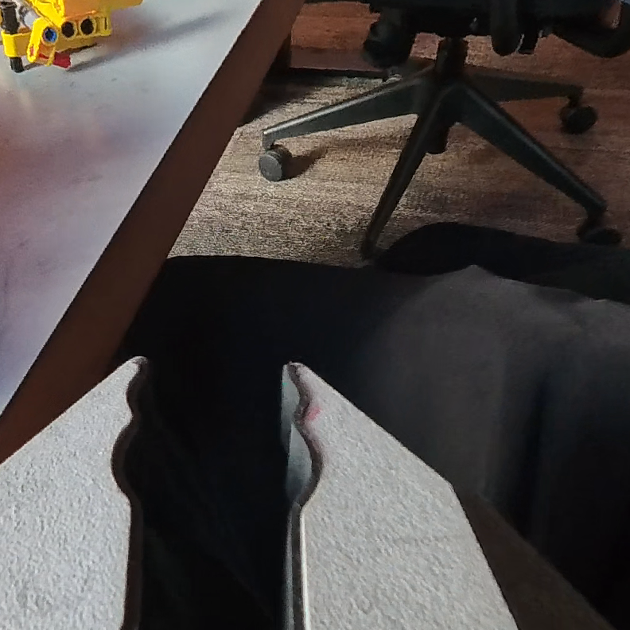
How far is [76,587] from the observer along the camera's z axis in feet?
0.23

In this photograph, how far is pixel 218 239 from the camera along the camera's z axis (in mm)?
1288

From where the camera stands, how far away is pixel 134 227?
20.5 centimetres

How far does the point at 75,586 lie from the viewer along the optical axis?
0.07 meters

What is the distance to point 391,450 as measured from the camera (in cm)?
10.4
